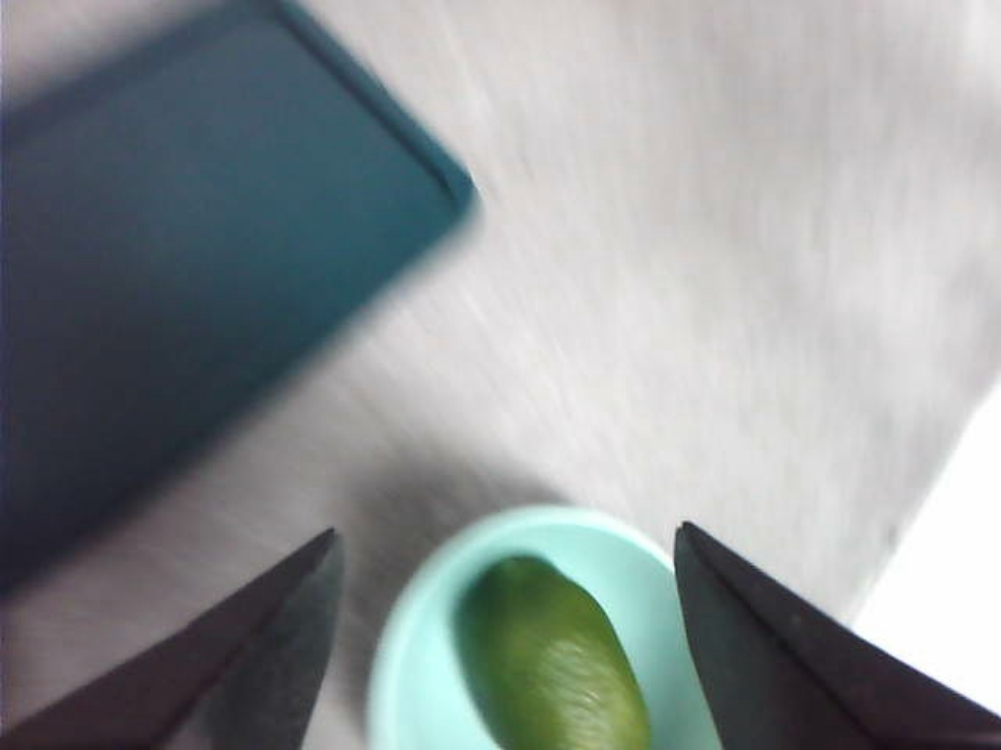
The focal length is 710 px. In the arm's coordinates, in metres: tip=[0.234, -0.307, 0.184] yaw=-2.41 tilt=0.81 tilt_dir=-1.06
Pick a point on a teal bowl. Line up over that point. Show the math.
Teal bowl: at (410, 658)
Going straight down, the gripper lands at: (421, 627)
Offset right in the image ~ -0.003 m
Offset up in the image ~ -0.011 m
Image right, in the arm's axes = (cos(yaw), sin(yaw)) = (cos(-2.41), sin(-2.41)) = (-0.744, -0.668)
Image up, in the arm's axes = (-sin(yaw), cos(yaw)) = (0.668, -0.744)
Move = offset right * image right + offset up * image up = -0.003 * (-0.744, -0.668) + (-0.011) * (0.668, -0.744) = (-0.005, 0.010) m
Target = tip + move = (0.234, -0.307) + (-0.005, 0.010) = (0.229, -0.297) m
Length of the move = sqrt((-0.005)**2 + 0.010**2) = 0.011 m
Lined up already (within 0.02 m)? 0.011 < 0.02, so yes
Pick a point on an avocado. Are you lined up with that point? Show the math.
Avocado: at (552, 664)
Going straight down, the gripper lands at: (421, 627)
Offset right in the image ~ 0.039 m
Offset up in the image ~ -0.013 m
Image right, in the arm's axes = (cos(yaw), sin(yaw)) = (cos(-2.41), sin(-2.41)) = (-0.744, -0.668)
Image up, in the arm's axes = (-sin(yaw), cos(yaw)) = (0.668, -0.744)
Move = offset right * image right + offset up * image up = 0.039 * (-0.744, -0.668) + (-0.013) * (0.668, -0.744) = (-0.038, -0.016) m
Target = tip + move = (0.234, -0.307) + (-0.038, -0.016) = (0.196, -0.323) m
Length of the move = sqrt((-0.038)**2 + (-0.016)**2) = 0.041 m
Lined up (within 0.02 m)? 0.041 >= 0.02, so no
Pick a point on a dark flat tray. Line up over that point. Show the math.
Dark flat tray: at (172, 266)
Going straight down, the gripper lands at: (421, 627)
Offset right in the image ~ -0.106 m
Offset up in the image ~ 0.134 m
Image right, in the arm's axes = (cos(yaw), sin(yaw)) = (cos(-2.41), sin(-2.41)) = (-0.744, -0.668)
Image up, in the arm's axes = (-sin(yaw), cos(yaw)) = (0.668, -0.744)
Move = offset right * image right + offset up * image up = -0.106 * (-0.744, -0.668) + 0.134 * (0.668, -0.744) = (0.168, -0.029) m
Target = tip + move = (0.234, -0.307) + (0.168, -0.029) = (0.402, -0.336) m
Length of the move = sqrt(0.168**2 + (-0.029)**2) = 0.170 m
Lined up already (within 0.02 m)? 0.170 >= 0.02, so no
